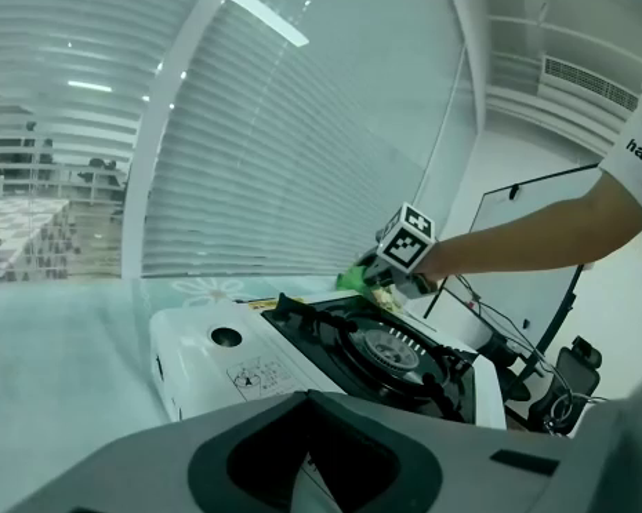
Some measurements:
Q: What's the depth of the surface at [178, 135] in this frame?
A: 28.2 cm
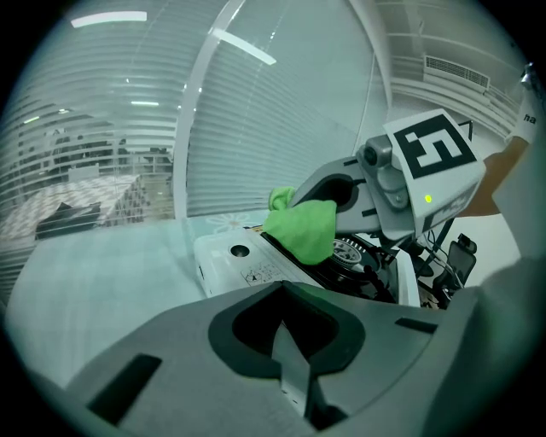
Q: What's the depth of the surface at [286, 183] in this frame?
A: 58.4 cm
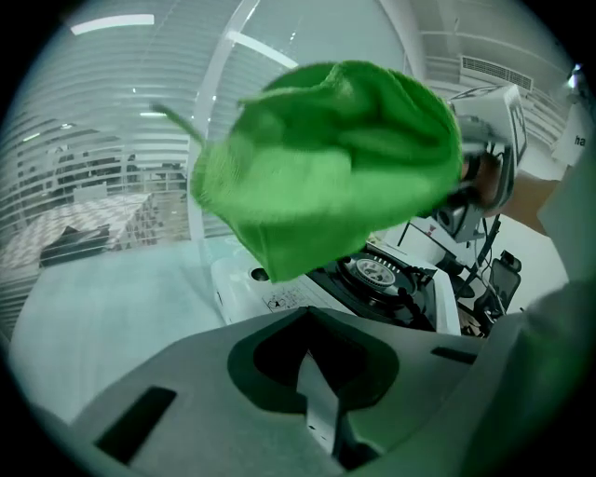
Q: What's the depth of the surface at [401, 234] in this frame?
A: 174.2 cm
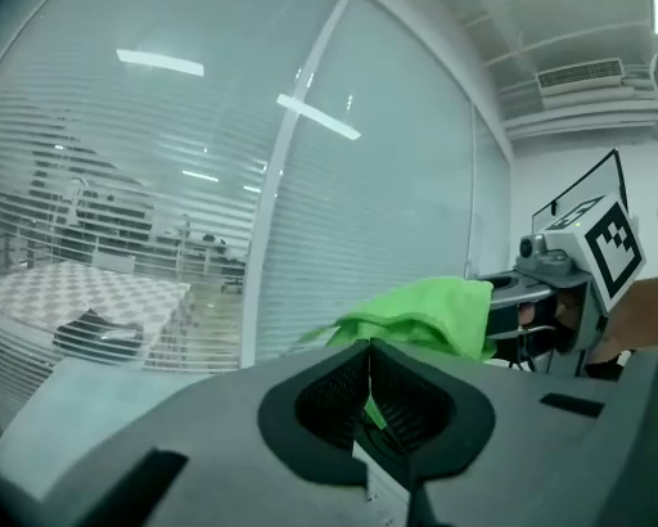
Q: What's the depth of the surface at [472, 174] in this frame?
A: 92.1 cm
